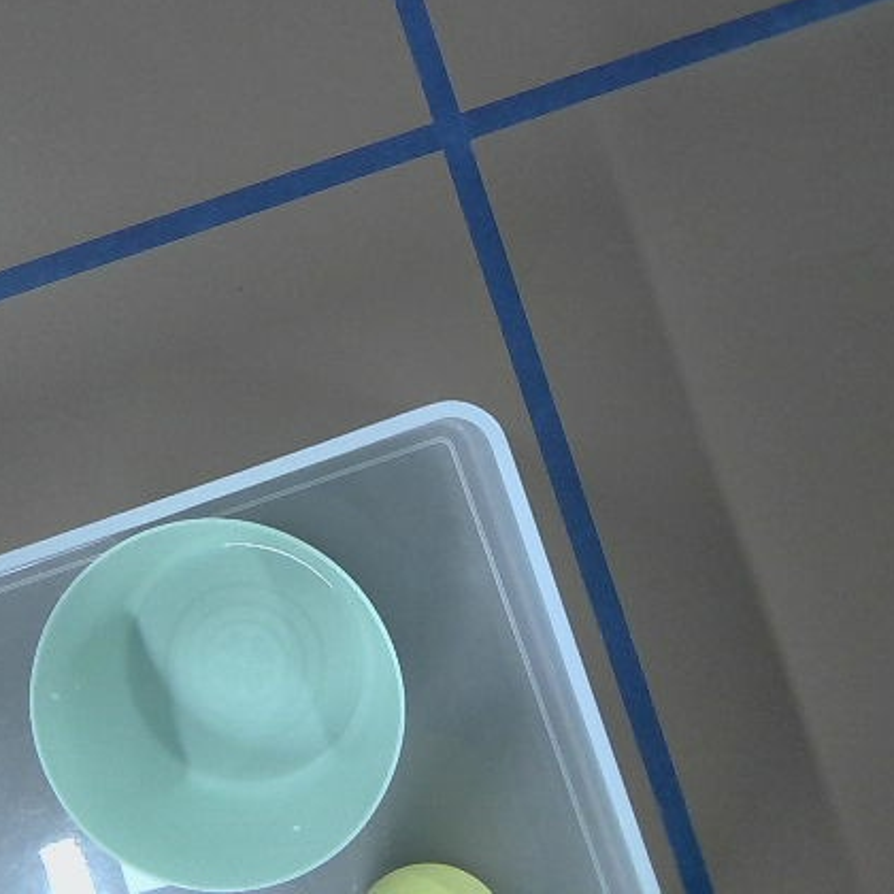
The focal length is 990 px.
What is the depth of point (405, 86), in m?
0.351
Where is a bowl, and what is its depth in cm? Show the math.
Pixel: (218, 701)
Endpoints: (30, 704), (405, 704)
Size in the image = 405 - 30 = 375 px
Real size: about 12.3 cm
Depth = focal length * real size / size in the image = 990 * 12.3 / 375 = 32.5 cm
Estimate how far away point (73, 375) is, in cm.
35.9
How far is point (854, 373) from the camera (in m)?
0.345
